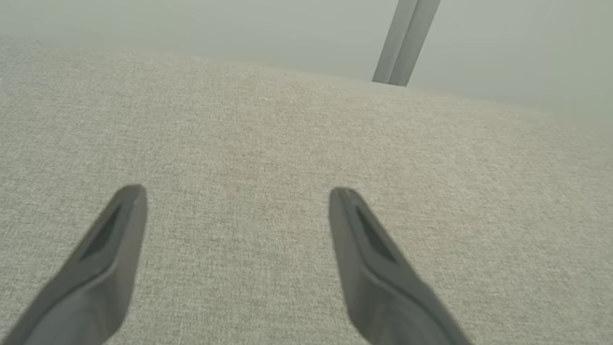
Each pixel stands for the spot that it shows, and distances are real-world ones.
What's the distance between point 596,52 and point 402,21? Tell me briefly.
Looks like 36.4 centimetres.
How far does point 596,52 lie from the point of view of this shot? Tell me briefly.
Depth: 89.3 centimetres.
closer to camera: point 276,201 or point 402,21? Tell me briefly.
Point 276,201, I think.
